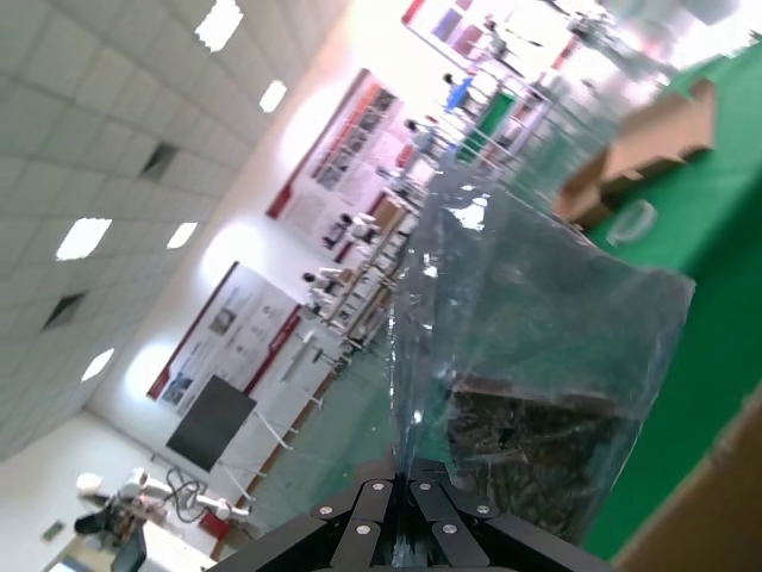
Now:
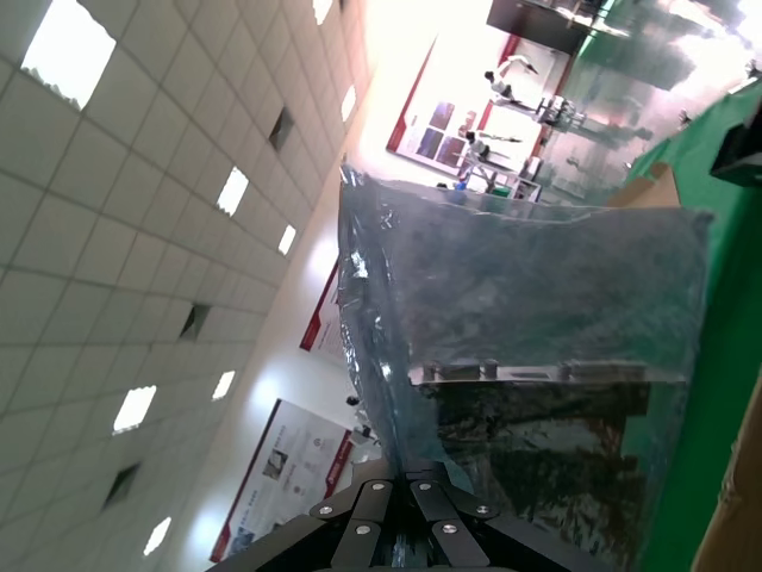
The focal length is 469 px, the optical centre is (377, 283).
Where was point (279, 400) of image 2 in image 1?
[236, 263]
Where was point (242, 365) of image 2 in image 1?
[204, 219]
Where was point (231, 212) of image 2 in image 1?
[214, 48]
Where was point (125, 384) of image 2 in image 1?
[77, 211]
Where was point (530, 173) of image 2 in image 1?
[543, 85]
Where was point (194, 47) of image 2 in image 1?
out of view
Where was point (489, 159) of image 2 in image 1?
[505, 58]
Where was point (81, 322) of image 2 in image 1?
[28, 132]
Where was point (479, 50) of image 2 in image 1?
out of view
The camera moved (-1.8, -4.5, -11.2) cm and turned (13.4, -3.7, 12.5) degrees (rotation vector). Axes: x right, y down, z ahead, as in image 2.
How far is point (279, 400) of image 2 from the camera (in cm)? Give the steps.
Same point in image 1: (236, 263)
Lens distortion: small
Corrected for the turn = (236, 263) rotated by (-13.4, 3.7, -12.5) degrees = (276, 401)
Disparity in x = 276 - 279 = -3 px, too small to triangulate
Depth ~ 819.0 cm
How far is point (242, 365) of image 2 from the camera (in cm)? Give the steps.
Same point in image 1: (204, 219)
Lens distortion: small
Corrected for the turn = (204, 219) rotated by (-13.4, 3.7, -12.5) degrees = (239, 364)
Disparity in x = 239 - 242 = -3 px, too small to triangulate
Depth ~ 814.4 cm
